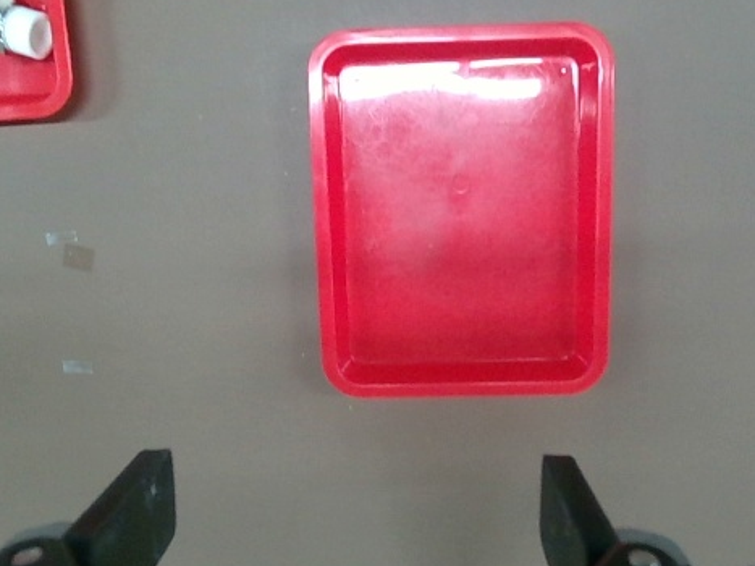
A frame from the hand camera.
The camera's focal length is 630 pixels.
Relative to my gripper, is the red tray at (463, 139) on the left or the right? right
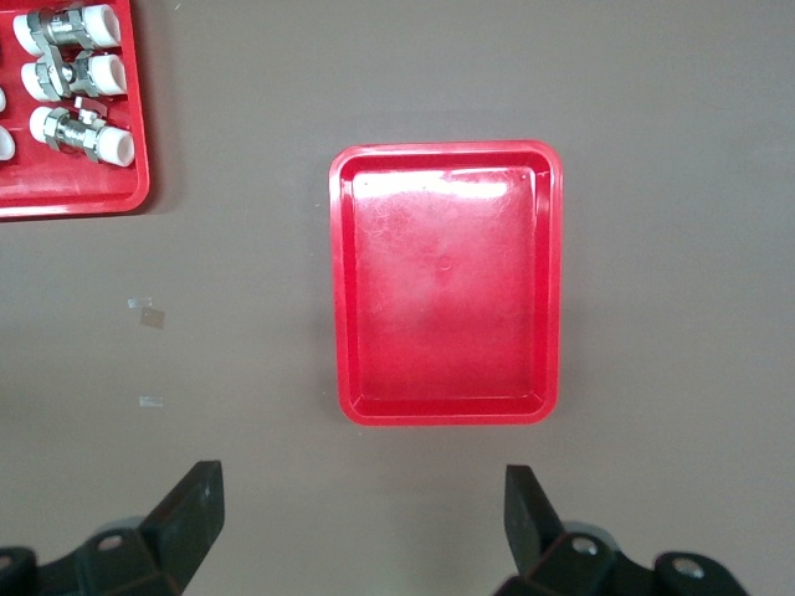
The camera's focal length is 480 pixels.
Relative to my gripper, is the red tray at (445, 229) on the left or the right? right
